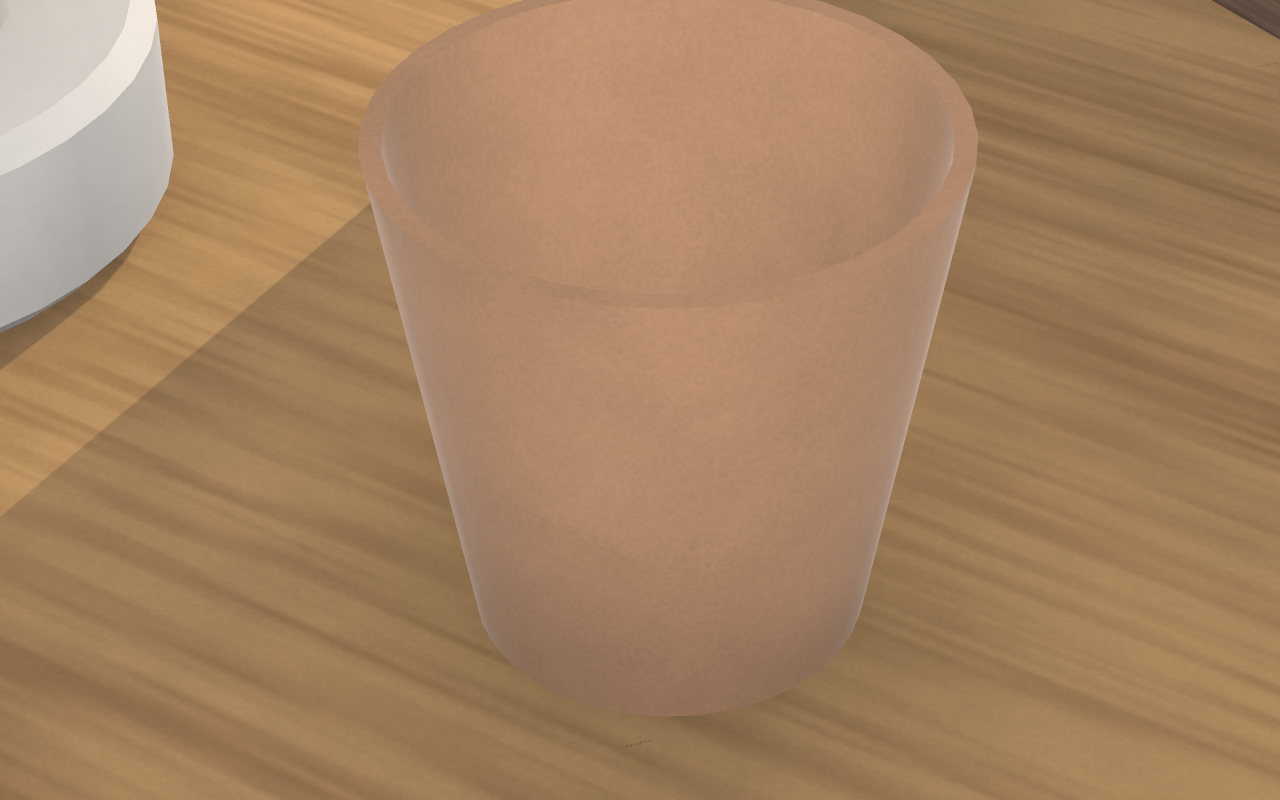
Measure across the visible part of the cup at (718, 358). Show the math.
Real size ≈ 6.7 cm
Edges: (412, 358), (925, 358)
Size in pixels = 925 − 412 = 513 px
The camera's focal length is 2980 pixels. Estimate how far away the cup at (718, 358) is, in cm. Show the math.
Distance from the camera = focal length × real size / size in pixels = 2980 × 6.7 / 513 = 38.9 cm
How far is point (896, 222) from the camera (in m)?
0.407
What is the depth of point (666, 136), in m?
0.425
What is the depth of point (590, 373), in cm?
36.3
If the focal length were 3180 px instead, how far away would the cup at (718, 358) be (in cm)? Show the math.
Distance from the camera = focal length × real size / size in pixels = 3180 × 6.7 / 513 = 41.5 cm
